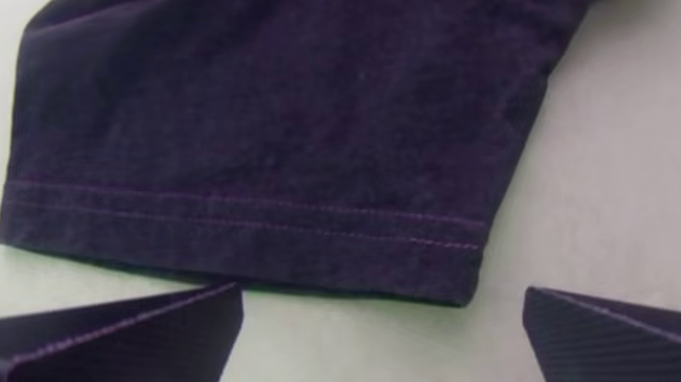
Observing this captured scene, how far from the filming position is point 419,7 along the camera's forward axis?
16.3 centimetres

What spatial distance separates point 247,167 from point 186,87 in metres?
0.038

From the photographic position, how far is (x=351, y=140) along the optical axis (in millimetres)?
158

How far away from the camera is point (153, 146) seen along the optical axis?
16.2cm

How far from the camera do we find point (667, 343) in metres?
0.055

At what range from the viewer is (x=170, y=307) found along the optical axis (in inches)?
3.10

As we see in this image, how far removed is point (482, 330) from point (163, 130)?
0.413ft

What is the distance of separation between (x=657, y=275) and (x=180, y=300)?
150 mm

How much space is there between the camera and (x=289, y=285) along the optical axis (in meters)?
0.152

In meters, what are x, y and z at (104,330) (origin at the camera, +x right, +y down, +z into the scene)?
(-0.033, 0.019, 0.061)

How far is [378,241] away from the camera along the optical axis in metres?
0.152

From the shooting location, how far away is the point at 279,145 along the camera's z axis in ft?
0.525

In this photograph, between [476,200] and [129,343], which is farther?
[476,200]

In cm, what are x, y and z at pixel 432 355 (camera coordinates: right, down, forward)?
(2.8, 5.2, 14.5)

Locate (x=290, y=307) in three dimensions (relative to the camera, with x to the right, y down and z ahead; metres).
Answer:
(-0.016, 0.037, 0.151)

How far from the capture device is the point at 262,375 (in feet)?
0.486

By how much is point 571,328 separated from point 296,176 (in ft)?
0.324

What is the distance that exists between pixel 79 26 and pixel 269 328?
0.136 m

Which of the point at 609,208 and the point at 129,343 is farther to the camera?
the point at 609,208

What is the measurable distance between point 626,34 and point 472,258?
0.106 m
